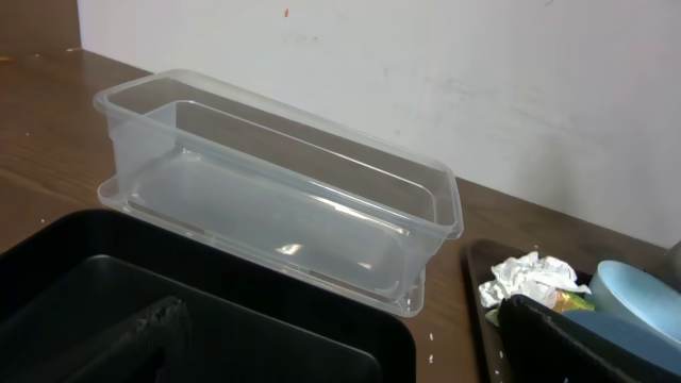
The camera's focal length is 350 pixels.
Q: What move in the plane perpendicular to the gripper's axis makes the tool tip face the black tray at 280,331 head-on?
A: Depth aside, aligning with the black tray at 280,331 needs a move of 1.9 inches left and 5.7 inches down.
Q: L/R offset to the pale blue bowl at 630,294 from the tips?
A: Measured sideways from the fingers, the position of the pale blue bowl at 630,294 is 12.8 inches right.
Q: What's the depth of the pale blue bowl at 630,294 in this frame?
A: The estimated depth of the pale blue bowl at 630,294 from the camera is 15.2 inches.
Q: Along the approach direction, how far is the black tray at 280,331 past the fingertips?
A: Depth-wise, along the approach, the black tray at 280,331 lies in front of the fingers by 4.9 inches.
